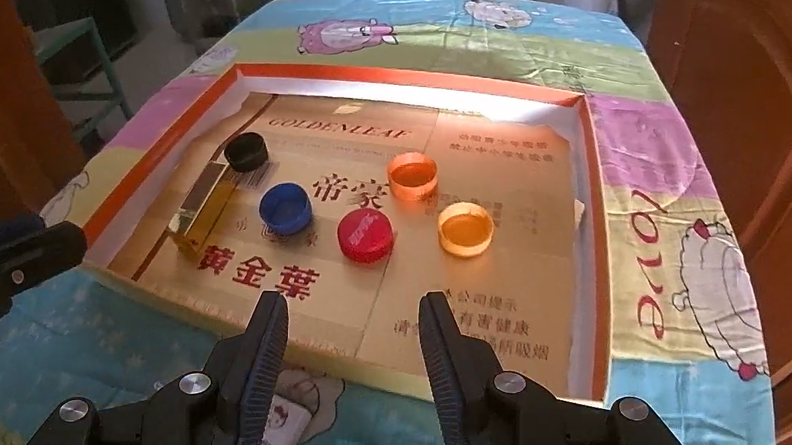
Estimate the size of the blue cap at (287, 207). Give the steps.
Physical size ~ 3.0 cm
Endpoints: (262, 220), (308, 197)
Size in the image = sqrt((308 - 262)**2 + (220 - 197)**2) = 51 px
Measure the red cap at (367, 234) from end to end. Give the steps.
Physical size ~ 3.0 cm
Endpoints: (338, 242), (392, 228)
Size in the image = sqrt((392 - 338)**2 + (242 - 228)**2) = 56 px
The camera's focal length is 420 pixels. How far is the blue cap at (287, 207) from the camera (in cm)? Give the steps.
Depth = focal length * physical size / size in the image = 420 * 3.0 / 51 = 24.7 cm
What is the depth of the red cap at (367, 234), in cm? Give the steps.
Depth = focal length * physical size / size in the image = 420 * 3.0 / 56 = 22.5 cm
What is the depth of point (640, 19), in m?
1.139
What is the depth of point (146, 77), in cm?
197.9
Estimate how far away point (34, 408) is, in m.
0.169
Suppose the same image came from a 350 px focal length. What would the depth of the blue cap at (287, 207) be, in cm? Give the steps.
Depth = focal length * physical size / size in the image = 350 * 3.0 / 51 = 20.6 cm
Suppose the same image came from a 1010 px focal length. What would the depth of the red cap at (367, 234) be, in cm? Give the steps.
Depth = focal length * physical size / size in the image = 1010 * 3.0 / 56 = 54.1 cm
